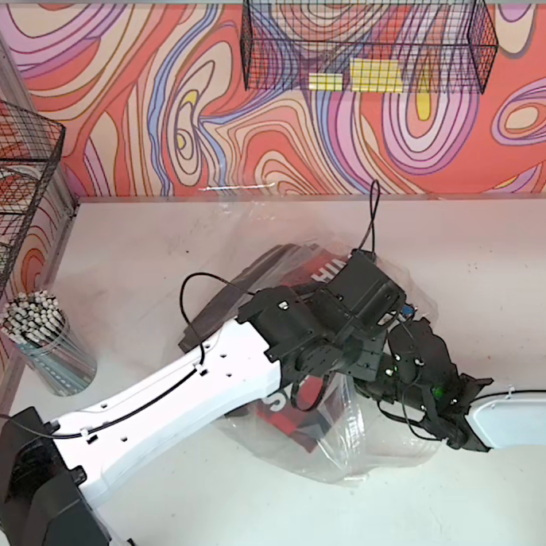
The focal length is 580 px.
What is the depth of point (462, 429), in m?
0.676
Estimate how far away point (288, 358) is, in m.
0.502
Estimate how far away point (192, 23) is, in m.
0.984
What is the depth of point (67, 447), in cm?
43.1
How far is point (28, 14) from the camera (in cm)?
95.6
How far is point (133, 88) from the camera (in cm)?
107.6
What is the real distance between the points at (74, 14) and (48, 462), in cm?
76.6
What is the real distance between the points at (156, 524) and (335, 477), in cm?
29.8
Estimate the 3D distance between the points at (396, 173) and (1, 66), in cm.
76.0
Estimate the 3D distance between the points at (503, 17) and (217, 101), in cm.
52.7
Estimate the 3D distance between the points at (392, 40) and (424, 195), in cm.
35.2
